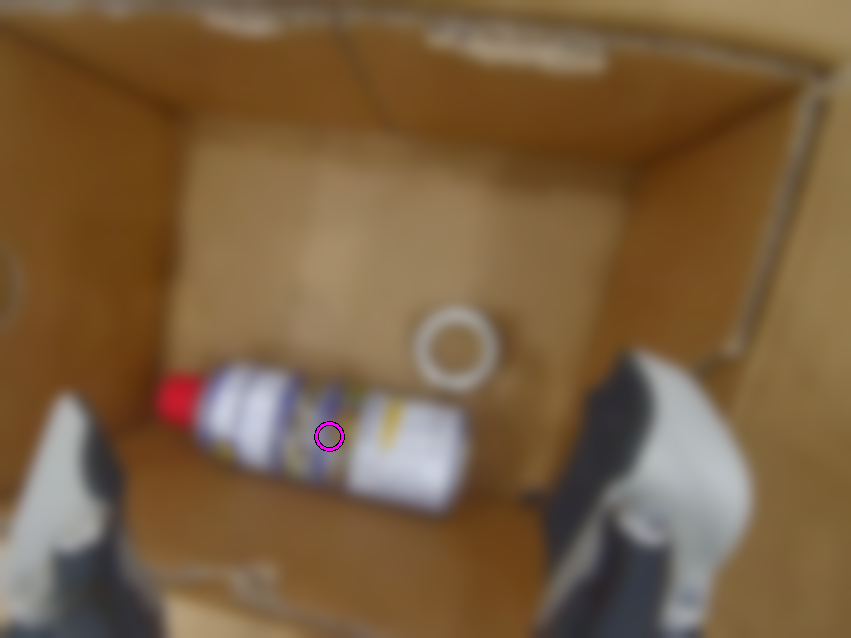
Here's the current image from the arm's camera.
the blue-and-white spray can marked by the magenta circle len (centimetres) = 19.0
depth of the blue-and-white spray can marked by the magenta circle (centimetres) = 27.9
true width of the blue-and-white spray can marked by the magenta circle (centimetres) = 6.2
